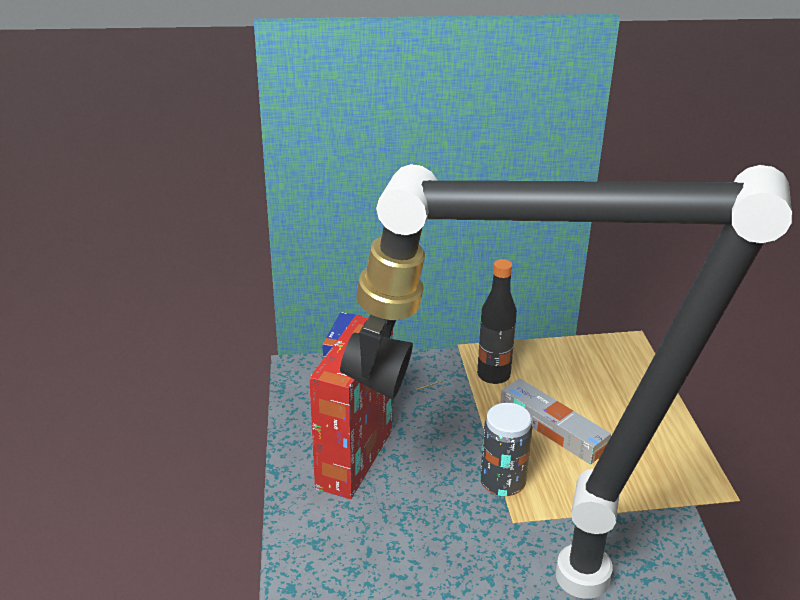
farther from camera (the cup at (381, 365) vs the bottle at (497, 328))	bottle
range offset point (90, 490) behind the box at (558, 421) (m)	1.11
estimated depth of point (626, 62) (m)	5.42
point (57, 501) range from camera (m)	2.68
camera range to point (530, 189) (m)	1.06
